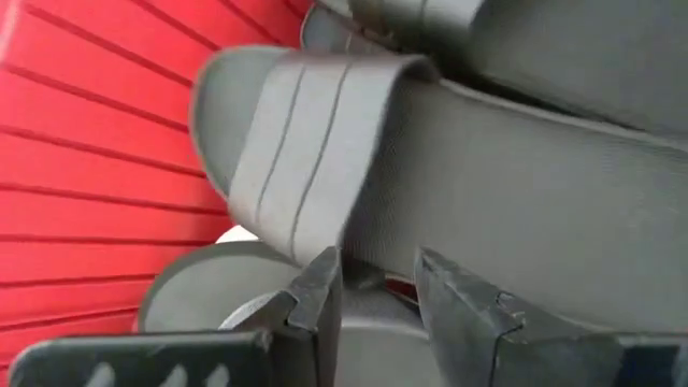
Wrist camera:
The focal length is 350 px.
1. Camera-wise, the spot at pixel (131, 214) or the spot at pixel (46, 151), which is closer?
The spot at pixel (46, 151).
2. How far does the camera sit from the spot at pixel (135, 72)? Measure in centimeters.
22.0 centimetres.
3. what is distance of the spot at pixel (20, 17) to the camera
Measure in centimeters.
17.3 centimetres.
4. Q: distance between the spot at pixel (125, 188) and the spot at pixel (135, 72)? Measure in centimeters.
8.0 centimetres.
